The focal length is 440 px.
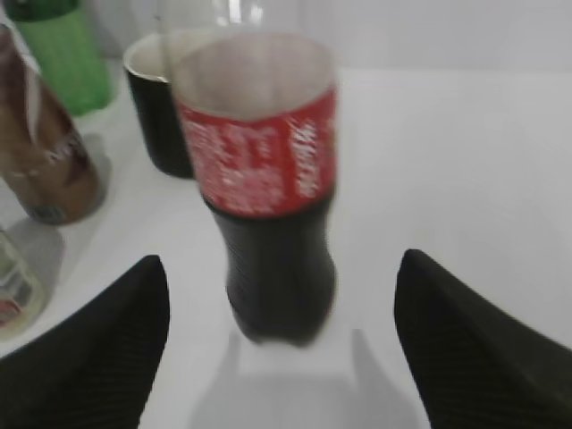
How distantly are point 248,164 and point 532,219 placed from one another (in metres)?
0.24

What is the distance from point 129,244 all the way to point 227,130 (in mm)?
199

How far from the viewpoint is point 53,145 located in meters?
0.28

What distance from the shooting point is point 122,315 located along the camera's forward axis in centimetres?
9.1

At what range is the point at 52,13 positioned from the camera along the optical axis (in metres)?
0.36

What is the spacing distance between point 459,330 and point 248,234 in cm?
9.8

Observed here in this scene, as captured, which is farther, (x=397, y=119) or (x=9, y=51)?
(x=397, y=119)

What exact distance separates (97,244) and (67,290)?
0.04 metres

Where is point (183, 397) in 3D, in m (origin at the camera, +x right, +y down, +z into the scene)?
(-0.054, 0.102, 0.227)

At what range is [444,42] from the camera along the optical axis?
433 millimetres

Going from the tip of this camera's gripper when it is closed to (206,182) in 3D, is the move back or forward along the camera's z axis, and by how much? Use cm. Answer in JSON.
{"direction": "forward", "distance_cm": 3.6}

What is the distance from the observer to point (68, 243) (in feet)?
1.00

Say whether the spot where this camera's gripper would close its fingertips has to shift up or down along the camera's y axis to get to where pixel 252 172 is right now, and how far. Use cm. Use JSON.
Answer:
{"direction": "up", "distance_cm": 3.4}

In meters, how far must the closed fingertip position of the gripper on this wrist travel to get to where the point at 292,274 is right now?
0.08

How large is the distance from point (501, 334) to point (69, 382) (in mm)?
73

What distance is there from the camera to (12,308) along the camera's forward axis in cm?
24.7

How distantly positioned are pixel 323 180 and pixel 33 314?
0.680ft

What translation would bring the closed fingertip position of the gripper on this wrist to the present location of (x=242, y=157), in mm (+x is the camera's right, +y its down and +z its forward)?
(-13, -38, 18)

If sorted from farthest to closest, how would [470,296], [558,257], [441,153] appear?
[441,153] → [558,257] → [470,296]

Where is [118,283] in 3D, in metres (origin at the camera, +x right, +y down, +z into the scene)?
(-0.039, 0.020, 0.101)

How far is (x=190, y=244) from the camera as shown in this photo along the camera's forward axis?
0.30 m

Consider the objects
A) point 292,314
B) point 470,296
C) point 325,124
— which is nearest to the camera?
point 470,296

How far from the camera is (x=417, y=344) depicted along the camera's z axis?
0.11 metres

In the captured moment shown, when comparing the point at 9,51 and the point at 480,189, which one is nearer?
the point at 9,51

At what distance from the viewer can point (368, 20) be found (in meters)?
0.43

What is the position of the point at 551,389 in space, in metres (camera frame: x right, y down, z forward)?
(0.037, 0.027, 0.062)

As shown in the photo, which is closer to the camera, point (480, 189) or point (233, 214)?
point (233, 214)
